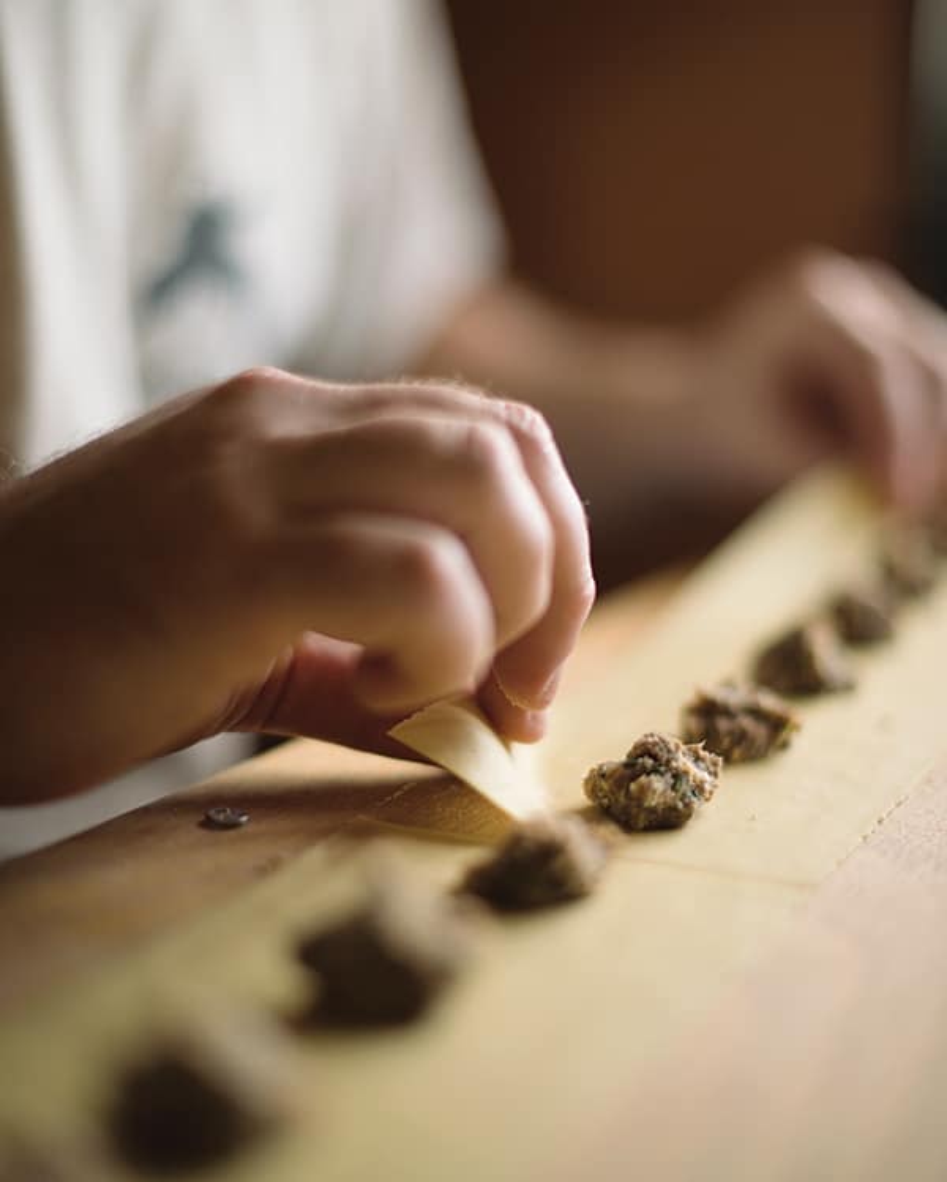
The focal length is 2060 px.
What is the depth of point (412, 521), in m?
0.434
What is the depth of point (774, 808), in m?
0.483
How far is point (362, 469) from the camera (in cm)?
43.4
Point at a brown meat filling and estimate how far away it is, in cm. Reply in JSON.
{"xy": [387, 955], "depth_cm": 38.1}
